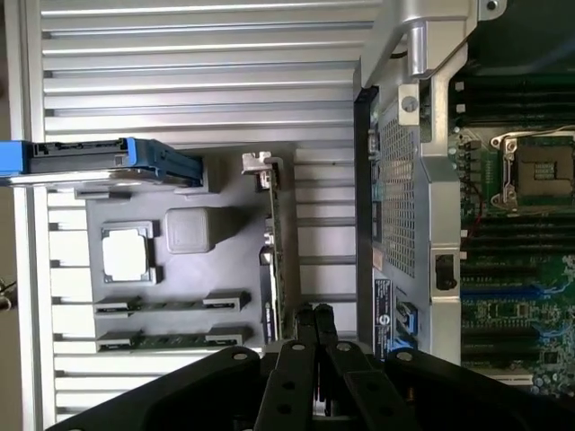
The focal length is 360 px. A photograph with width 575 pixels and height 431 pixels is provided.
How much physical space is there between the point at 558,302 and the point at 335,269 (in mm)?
219

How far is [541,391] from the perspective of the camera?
345 mm

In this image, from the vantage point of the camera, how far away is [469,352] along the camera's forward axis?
0.342 m

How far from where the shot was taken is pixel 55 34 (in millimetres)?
374

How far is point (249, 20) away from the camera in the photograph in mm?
360

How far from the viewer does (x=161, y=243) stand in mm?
356

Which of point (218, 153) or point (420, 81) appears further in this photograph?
point (218, 153)

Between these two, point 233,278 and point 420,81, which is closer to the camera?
point 420,81

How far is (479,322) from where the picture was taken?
34.5 centimetres

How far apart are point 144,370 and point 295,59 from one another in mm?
361

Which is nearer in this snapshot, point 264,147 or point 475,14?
point 475,14

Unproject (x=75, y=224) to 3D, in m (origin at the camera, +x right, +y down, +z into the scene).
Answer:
(-0.224, 0.005, 0.371)

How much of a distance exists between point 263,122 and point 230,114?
0.117 ft

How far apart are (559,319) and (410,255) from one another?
23.0 cm

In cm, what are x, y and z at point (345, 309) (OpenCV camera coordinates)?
(6.0, 9.2, 36.2)

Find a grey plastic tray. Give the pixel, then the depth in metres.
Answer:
[230,268], 0.354 metres

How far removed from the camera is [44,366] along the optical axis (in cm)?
37.5

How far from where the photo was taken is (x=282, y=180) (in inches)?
13.37
